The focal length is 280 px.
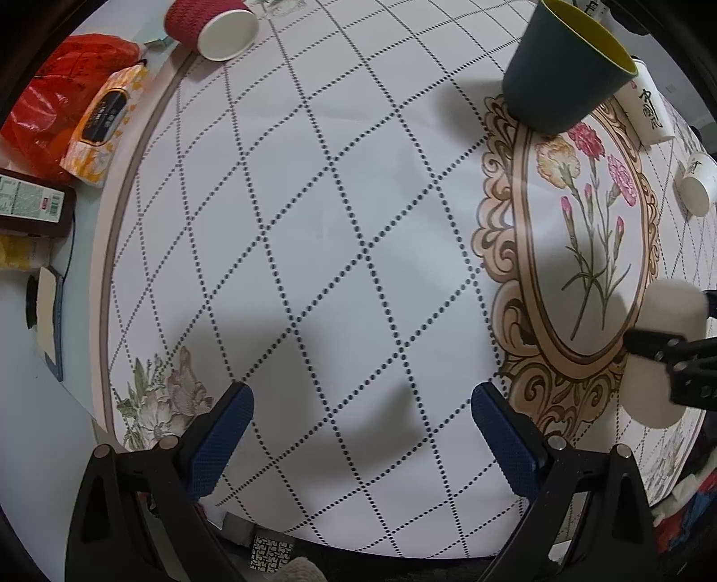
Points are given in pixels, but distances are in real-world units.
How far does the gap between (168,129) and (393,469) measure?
0.360 metres

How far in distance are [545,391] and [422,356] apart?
3.99 inches

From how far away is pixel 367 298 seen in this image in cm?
16.9

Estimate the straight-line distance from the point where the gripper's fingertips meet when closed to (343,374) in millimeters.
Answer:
44

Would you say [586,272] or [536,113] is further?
[586,272]

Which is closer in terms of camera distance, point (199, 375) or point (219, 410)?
point (219, 410)

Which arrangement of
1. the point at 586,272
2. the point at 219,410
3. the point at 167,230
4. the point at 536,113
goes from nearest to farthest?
the point at 219,410 → the point at 536,113 → the point at 586,272 → the point at 167,230

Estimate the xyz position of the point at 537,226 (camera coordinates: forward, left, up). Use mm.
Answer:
(157, -122, 54)

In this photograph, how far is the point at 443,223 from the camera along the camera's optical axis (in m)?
0.164

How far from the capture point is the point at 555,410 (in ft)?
0.523

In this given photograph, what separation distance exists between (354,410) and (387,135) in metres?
0.188

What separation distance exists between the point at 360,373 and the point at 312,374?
0.105 feet

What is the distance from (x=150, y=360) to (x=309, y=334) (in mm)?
154

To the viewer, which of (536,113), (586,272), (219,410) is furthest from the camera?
(586,272)

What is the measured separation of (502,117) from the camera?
0.156 meters

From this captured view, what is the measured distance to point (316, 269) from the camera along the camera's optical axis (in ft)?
0.560

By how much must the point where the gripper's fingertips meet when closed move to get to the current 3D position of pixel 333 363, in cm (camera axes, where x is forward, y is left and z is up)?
(4.1, 1.7, -0.3)

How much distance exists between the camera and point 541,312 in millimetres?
160

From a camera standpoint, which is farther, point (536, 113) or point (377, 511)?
point (377, 511)

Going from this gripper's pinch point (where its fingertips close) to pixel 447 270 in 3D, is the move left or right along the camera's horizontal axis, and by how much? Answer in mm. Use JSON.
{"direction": "right", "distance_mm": 54}

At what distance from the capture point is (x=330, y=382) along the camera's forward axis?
0.172 metres

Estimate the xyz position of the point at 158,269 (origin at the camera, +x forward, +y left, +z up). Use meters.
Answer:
(0.181, 0.167, 0.029)

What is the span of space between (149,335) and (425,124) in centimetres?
27.6

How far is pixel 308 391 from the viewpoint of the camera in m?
0.173

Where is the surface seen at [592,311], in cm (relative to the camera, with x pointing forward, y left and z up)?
(15.5, -17.7, -0.5)

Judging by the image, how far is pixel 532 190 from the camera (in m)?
0.157

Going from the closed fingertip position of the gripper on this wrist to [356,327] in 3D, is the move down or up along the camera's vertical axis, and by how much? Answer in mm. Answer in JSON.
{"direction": "up", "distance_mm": 20}
